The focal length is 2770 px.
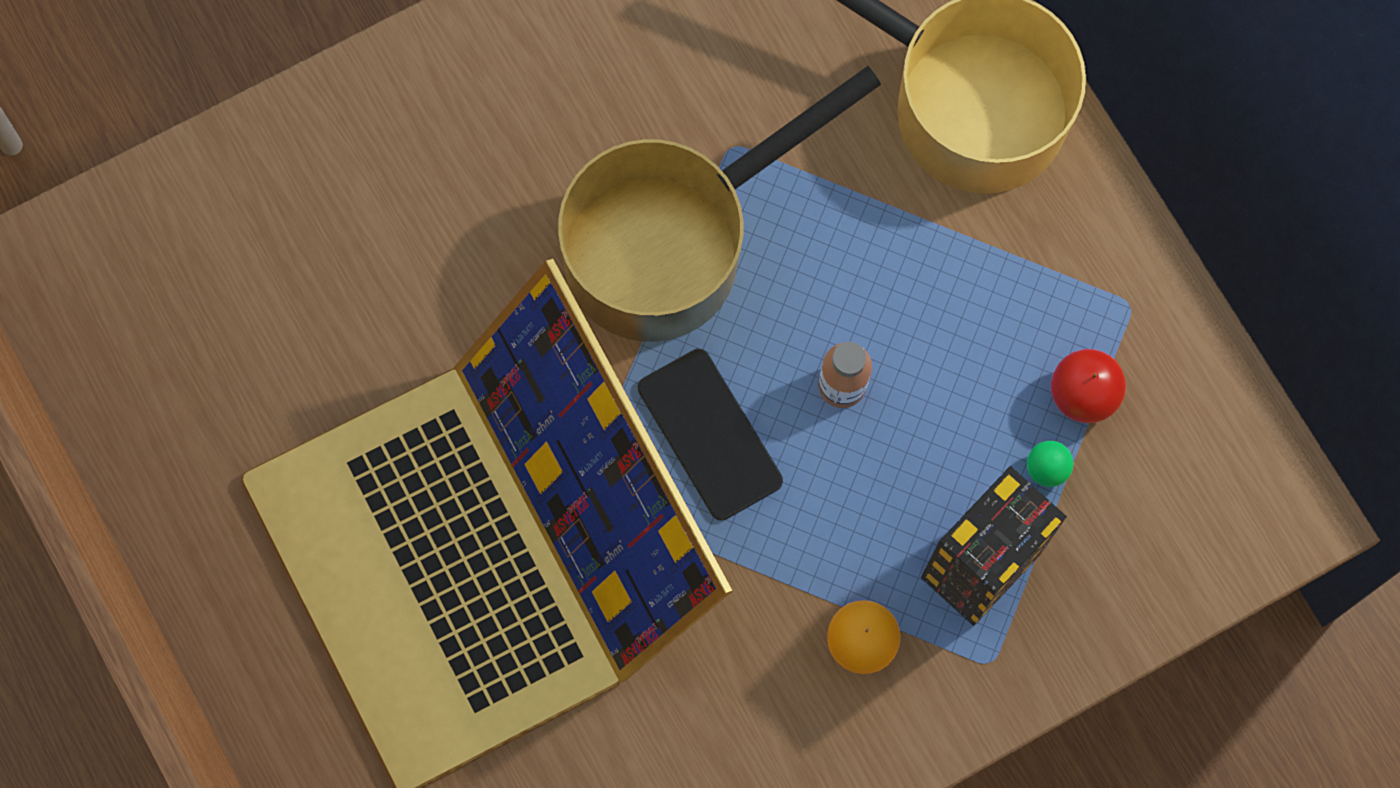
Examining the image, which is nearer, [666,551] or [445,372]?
[666,551]

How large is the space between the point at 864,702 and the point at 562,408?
387mm

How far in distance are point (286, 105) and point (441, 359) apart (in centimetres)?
29.6

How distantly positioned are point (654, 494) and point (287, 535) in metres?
0.371

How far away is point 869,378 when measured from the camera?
2546mm

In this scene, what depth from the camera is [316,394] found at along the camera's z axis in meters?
2.589

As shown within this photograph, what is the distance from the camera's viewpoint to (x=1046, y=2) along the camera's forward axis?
3.292 meters

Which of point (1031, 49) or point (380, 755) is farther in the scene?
point (1031, 49)

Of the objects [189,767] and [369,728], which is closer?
[189,767]

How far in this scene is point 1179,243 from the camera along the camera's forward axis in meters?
2.646

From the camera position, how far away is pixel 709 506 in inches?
100.77

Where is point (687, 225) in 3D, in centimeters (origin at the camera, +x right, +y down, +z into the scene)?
(-1.2, -16.0, 263.4)

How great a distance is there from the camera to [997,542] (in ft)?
7.865

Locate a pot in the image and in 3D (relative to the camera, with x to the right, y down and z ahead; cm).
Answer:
(669, 225), at (-2.9, -16.0, 263.4)

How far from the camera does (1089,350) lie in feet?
8.411

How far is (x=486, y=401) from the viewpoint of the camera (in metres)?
2.558

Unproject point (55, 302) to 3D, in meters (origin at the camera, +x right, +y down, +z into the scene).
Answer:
(-0.606, -0.086, 2.606)

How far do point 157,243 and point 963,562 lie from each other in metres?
0.828

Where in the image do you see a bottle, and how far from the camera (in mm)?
(845,375), 2514 mm
